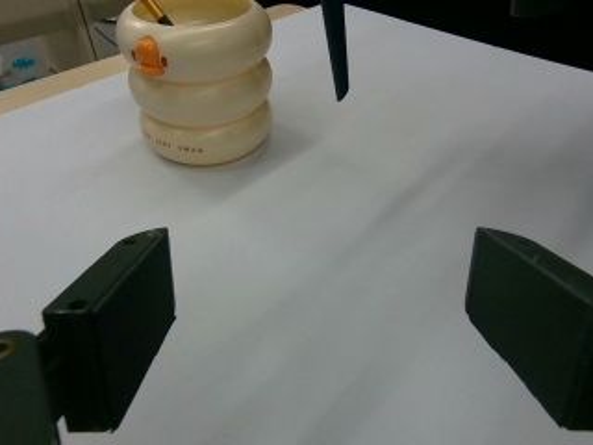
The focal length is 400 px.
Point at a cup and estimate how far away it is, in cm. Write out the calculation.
Pixel: (197, 78)
Edges: (128, 83), (271, 83)
Size in the image = 271 - 128 = 143 px
Real size ≈ 9.7 cm
Depth = focal length * real size / size in the image = 400 * 9.7 / 143 = 27.1 cm
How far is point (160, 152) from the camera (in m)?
0.296
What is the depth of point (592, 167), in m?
0.309
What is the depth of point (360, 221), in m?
0.264
